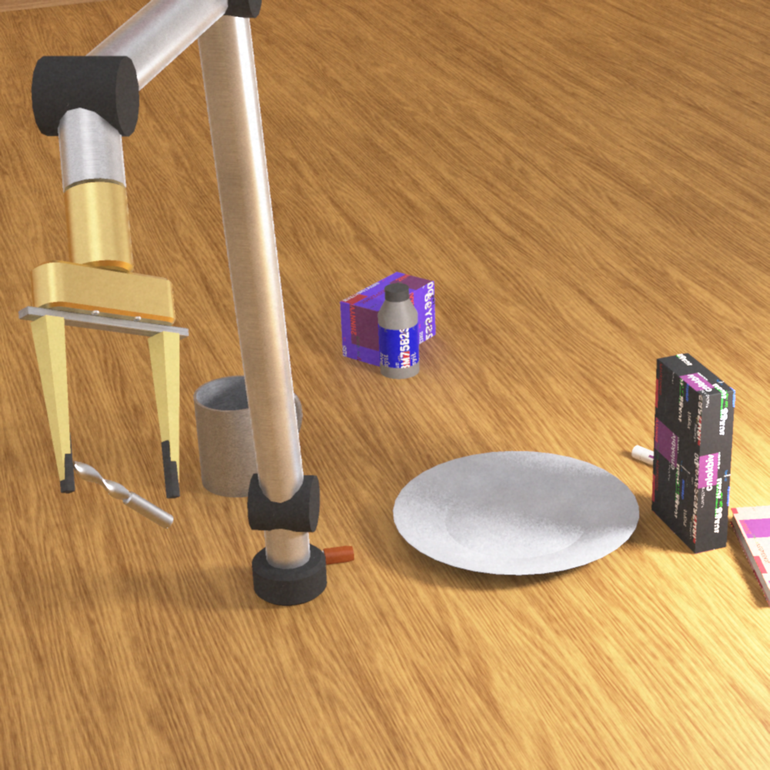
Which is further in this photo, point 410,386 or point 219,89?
point 410,386

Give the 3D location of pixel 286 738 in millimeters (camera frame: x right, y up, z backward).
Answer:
(-85, -302, -1427)

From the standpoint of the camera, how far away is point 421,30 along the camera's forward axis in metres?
3.647

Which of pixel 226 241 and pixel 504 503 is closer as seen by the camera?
pixel 226 241

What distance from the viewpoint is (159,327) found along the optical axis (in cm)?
114.2

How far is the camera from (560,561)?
1639mm

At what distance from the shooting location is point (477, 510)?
5.758 feet

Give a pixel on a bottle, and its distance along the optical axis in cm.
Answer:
[398, 333], 203.3 cm

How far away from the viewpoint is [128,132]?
45.66 inches

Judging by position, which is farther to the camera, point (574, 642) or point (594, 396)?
point (594, 396)

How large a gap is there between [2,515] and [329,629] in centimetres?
43.1

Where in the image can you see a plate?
[516,513]

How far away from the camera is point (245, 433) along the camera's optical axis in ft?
5.826

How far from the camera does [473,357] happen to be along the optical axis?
2108mm

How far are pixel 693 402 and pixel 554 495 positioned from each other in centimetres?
22.7

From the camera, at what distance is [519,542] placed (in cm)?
169.3

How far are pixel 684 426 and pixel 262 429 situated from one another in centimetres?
42.2

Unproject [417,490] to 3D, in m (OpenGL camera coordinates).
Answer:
(0.035, -0.112, -1.775)

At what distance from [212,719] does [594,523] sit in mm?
474
